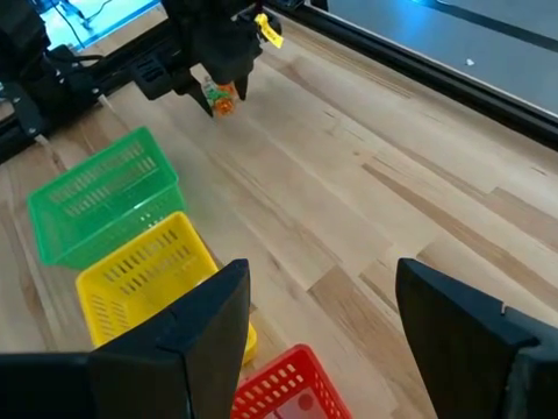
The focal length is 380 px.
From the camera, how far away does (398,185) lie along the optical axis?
1.254ft

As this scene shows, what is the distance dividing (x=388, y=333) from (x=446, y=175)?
0.172 metres

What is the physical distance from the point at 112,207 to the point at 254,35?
0.264 m

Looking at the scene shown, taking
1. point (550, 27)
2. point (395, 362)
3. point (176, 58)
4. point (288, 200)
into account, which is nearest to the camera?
point (395, 362)

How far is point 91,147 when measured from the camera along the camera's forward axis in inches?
21.29

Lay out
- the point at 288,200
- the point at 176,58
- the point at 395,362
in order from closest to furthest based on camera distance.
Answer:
the point at 395,362 → the point at 288,200 → the point at 176,58

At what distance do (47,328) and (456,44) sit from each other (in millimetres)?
2003

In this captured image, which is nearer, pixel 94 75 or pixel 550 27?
pixel 94 75

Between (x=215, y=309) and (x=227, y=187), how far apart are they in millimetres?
368

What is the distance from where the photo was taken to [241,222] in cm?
40.5

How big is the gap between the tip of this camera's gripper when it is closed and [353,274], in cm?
24.3

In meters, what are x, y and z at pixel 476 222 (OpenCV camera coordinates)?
(0.182, 0.012, 0.339)

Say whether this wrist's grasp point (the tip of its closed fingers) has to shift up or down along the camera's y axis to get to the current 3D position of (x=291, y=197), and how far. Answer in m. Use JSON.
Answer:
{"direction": "up", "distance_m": 0.032}

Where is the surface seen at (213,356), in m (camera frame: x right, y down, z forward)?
(-0.013, 0.028, 0.073)

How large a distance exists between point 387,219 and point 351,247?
4.6 cm

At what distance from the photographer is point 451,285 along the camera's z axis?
8.3cm

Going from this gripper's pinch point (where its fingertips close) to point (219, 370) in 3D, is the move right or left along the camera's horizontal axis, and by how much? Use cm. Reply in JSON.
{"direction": "left", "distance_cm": 2.7}

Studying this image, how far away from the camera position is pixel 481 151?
379 millimetres

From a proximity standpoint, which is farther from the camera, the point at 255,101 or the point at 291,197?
the point at 255,101

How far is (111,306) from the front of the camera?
35.7cm

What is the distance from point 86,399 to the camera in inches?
1.46

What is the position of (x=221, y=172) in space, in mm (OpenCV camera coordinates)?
(-68, -44, 453)

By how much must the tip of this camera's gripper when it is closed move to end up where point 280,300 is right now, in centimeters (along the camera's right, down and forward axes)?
(-1.3, 6.5, 23.7)

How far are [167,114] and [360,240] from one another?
0.340m

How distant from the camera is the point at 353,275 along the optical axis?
1.120 feet

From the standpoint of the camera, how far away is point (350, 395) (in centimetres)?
28.9

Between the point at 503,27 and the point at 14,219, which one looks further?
the point at 503,27
